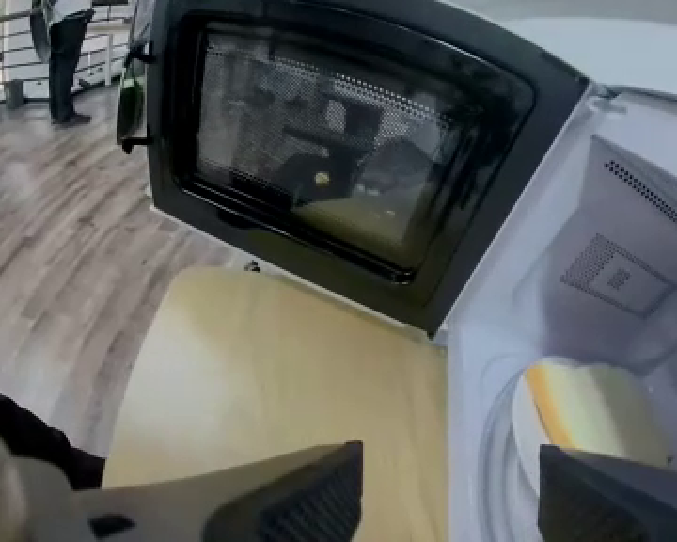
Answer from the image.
**Question:** The turntable near (503, 484) is how far from the camera in centimetres?
**Answer:** 12 centimetres

**Question:** For this image, is the camera closer to the spot at (467, 264) or not, when compared with the spot at (382, 59)? Return a boolean.
**Answer:** False

**Question:** Find which of the spot at (437, 514) and the spot at (503, 356) lies farther from the camera.
**Answer:** The spot at (503, 356)

